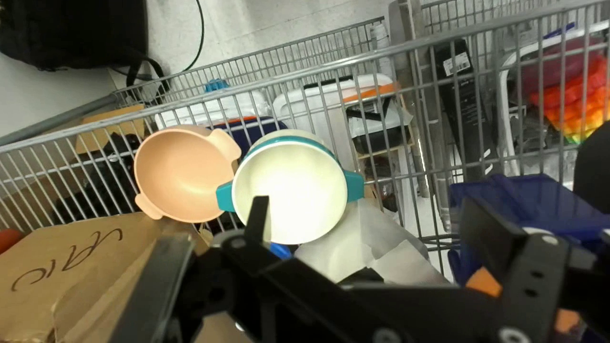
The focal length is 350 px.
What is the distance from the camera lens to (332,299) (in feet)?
0.27

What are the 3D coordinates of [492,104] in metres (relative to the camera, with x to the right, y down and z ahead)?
(0.462, -0.166, 0.858)

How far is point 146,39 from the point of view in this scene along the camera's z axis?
3.609 feet

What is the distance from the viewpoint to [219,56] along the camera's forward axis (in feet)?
3.70

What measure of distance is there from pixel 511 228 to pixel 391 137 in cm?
67.1

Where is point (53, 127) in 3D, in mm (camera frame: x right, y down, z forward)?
(-620, -109, 865)

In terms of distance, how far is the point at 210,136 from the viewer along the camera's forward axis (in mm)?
374

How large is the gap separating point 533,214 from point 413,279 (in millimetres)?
125

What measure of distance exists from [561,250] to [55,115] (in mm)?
1105

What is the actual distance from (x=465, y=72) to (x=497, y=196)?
1.791 ft

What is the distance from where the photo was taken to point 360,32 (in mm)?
949

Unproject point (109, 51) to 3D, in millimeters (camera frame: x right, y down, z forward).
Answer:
(-528, -326, 950)

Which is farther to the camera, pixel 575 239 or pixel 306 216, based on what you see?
pixel 306 216

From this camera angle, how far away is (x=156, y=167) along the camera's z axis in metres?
0.43

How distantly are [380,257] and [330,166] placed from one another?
108mm

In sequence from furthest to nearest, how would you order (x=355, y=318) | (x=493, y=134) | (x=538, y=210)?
(x=493, y=134) → (x=538, y=210) → (x=355, y=318)

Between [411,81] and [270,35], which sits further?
[270,35]

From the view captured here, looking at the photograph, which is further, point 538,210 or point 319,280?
point 538,210

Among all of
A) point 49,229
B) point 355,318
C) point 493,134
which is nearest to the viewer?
point 355,318

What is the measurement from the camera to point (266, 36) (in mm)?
1080

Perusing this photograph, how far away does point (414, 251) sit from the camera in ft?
1.04

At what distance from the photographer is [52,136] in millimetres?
478
